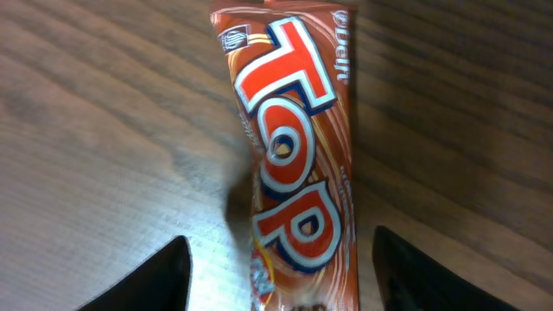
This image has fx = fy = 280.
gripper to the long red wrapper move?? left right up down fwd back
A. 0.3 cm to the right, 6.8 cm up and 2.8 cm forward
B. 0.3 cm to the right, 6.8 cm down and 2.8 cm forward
A
